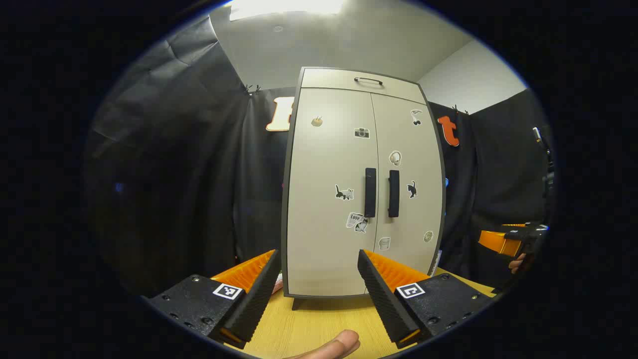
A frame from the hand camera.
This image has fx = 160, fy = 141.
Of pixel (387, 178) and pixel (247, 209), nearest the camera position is pixel (387, 178).
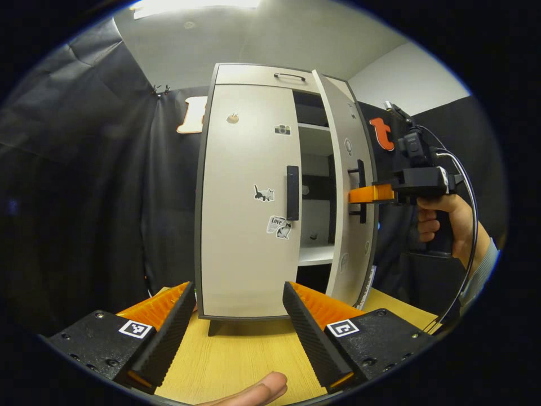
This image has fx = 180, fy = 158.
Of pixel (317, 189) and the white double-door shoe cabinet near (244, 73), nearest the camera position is the white double-door shoe cabinet near (244, 73).
